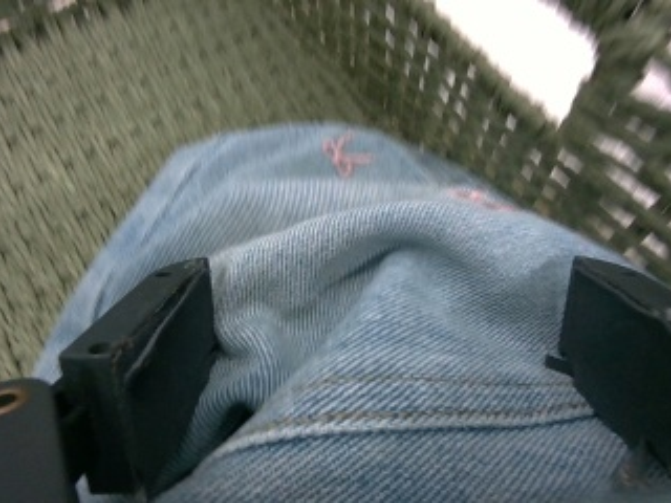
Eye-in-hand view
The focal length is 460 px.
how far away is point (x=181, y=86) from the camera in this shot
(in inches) 8.7 in.
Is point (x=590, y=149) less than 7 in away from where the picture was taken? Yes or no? Yes.
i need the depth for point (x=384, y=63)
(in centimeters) 19.3 cm.
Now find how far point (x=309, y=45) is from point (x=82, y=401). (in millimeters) 213 mm.
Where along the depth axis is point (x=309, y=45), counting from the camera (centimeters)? 23.4 cm.
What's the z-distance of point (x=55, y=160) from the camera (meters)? 0.205 m.
